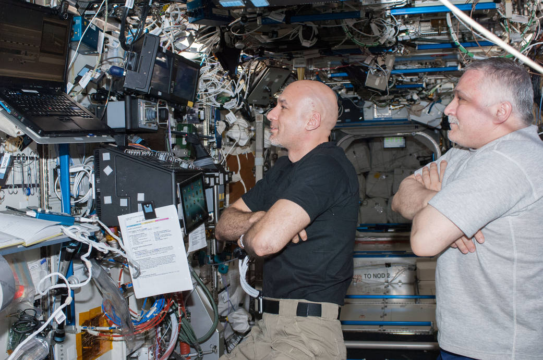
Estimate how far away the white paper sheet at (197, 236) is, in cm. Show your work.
Edge pixels: (204, 224), (188, 252)
Physical size ≈ 24.8 cm
Size in the image = √((204 - 188)² + (252 - 224)²) = 32 px
Focal length ≈ 410 px
Depth = focal length · physical size / size in the image = 410 · 24.8 / 32 = 317.8 cm
